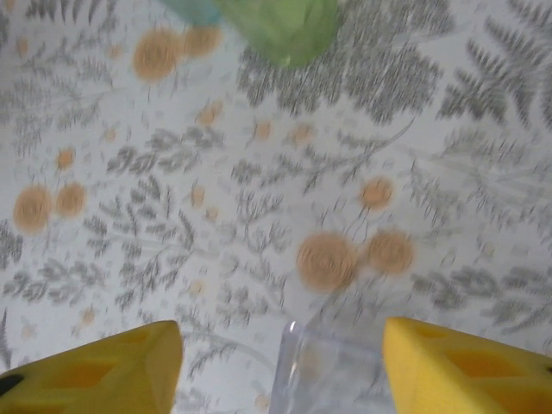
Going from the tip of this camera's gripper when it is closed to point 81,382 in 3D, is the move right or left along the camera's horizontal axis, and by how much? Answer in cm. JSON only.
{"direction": "left", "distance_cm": 4.3}

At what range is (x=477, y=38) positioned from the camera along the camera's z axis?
0.717 feet

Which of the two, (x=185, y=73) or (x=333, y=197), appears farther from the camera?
(x=185, y=73)

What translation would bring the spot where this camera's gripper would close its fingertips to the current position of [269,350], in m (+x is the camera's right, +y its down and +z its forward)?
(-0.007, 0.062, 0.133)

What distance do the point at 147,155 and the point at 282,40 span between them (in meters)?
0.141

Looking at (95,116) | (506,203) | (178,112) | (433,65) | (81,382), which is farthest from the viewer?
(95,116)

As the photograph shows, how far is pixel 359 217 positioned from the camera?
0.732 feet

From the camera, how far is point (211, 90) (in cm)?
26.3

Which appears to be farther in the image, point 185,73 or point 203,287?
point 185,73

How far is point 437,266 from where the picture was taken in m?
0.208

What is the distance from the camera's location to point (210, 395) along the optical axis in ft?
0.763

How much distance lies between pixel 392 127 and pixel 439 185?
49 mm

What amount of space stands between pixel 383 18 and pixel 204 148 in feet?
0.523

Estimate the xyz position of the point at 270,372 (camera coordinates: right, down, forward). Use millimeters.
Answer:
(-5, 111, 225)

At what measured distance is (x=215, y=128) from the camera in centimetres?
25.8

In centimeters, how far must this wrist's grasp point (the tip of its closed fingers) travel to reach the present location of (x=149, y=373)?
3.6

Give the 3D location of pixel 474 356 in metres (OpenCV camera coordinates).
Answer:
(0.042, 0.032, 0.071)

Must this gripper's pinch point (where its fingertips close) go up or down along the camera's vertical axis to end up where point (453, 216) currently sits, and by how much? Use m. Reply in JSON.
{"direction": "up", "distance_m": 0.029}

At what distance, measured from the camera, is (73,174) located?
11.31 inches

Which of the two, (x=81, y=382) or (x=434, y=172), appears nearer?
(x=81, y=382)

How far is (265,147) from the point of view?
24.6 cm

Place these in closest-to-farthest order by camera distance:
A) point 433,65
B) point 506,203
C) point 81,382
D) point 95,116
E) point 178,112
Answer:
point 81,382, point 506,203, point 433,65, point 178,112, point 95,116

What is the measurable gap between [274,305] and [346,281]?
5.1cm

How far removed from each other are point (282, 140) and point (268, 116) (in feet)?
0.072

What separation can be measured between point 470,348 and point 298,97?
0.207 meters

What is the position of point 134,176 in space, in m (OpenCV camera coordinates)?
(-0.117, -0.025, 0.271)

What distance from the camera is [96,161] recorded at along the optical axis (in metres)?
0.283
